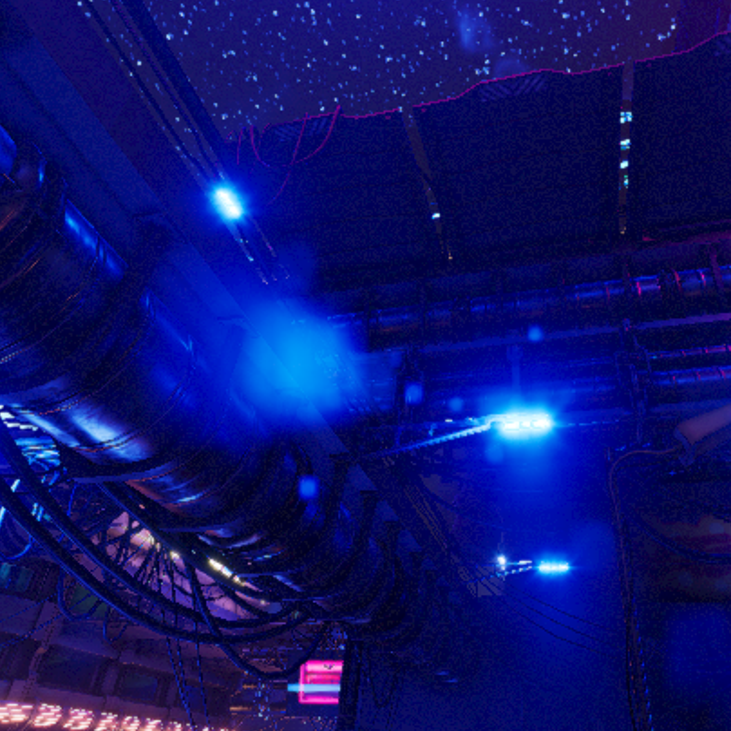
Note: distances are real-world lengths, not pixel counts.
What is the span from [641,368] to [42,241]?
12010 mm

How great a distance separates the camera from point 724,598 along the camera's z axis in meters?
20.0

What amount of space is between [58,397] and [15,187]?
71.0 inches

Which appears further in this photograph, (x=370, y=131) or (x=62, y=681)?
(x=62, y=681)

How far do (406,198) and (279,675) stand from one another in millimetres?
10487

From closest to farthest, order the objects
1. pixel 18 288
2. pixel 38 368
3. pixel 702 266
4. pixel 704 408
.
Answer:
pixel 18 288 < pixel 38 368 < pixel 704 408 < pixel 702 266

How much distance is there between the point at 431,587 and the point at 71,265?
39.3ft

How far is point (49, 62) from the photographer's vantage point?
15.9 ft

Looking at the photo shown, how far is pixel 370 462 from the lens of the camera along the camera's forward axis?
10.5 meters

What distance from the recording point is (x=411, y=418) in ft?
42.2

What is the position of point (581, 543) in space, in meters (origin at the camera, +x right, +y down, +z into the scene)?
(9.14, 7.52, 22.98)

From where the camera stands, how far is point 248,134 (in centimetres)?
1279

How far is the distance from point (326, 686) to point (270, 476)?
38758 mm

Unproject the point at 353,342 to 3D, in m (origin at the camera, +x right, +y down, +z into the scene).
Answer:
(-0.21, -0.55, 15.31)

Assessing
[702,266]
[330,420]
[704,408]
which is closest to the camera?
[330,420]

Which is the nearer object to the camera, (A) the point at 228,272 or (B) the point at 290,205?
(A) the point at 228,272

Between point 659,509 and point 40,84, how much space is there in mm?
24523

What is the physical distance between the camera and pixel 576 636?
2015 centimetres

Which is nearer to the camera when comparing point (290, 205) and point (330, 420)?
point (330, 420)

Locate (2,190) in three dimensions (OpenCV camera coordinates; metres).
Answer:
(-2.57, -1.24, 4.64)

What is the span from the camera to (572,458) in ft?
39.9

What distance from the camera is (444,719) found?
18.9 metres

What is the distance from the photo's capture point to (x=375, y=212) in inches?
565
